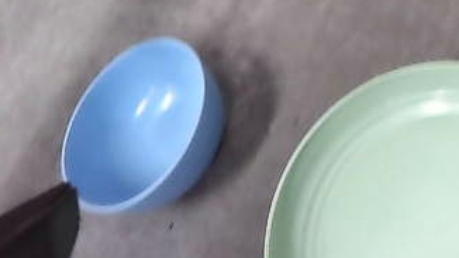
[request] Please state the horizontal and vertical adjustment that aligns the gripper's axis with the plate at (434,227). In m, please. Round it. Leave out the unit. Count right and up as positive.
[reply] [+0.07, -0.15]
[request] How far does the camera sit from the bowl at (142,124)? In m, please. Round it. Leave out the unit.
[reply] 0.52
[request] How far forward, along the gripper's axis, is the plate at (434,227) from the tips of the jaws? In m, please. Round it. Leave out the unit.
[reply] 0.20
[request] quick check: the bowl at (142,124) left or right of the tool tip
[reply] left
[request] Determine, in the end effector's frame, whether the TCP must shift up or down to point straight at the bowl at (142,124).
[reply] down
